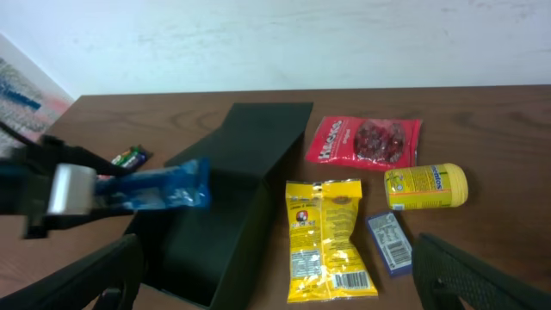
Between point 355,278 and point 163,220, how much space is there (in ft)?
1.084

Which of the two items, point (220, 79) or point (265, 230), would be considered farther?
point (220, 79)

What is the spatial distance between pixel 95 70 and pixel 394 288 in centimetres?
103.8

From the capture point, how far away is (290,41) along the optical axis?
1.892 feet

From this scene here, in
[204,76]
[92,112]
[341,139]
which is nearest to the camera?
[341,139]

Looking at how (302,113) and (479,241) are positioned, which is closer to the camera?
(479,241)

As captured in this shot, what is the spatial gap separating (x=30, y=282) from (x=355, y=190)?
2.037ft

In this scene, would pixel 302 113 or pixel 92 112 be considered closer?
pixel 302 113

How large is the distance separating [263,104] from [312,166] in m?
0.218

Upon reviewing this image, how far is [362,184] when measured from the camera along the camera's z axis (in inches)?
17.19

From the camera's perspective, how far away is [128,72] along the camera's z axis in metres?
0.863

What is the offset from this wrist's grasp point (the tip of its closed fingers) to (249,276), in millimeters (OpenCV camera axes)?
(-32, 134, 288)

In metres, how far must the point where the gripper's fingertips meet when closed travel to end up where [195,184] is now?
0.236

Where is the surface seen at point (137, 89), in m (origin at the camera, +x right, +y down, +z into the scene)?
(-0.445, -0.212, 0.913)

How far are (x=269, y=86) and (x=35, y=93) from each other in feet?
3.223

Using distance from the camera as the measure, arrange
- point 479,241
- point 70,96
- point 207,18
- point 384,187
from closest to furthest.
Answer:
1. point 479,241
2. point 384,187
3. point 207,18
4. point 70,96

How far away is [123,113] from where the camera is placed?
2.682 ft

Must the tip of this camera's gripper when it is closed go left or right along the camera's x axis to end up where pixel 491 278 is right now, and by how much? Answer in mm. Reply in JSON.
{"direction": "right", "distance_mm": 49}

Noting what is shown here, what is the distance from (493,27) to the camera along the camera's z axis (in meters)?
0.428

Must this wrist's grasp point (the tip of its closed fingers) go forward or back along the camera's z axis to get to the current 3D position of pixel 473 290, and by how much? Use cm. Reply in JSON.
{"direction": "back", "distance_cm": 3.1}

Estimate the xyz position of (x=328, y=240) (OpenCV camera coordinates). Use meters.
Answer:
(0.072, 0.112, 0.361)

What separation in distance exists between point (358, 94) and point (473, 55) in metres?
0.198

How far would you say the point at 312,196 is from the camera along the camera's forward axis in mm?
425

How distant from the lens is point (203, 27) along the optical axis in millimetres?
630

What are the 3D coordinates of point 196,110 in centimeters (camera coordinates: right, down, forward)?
(-19.3, -10.9, 70.8)

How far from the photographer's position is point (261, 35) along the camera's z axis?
23.29 inches

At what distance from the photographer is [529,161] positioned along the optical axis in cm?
38.1
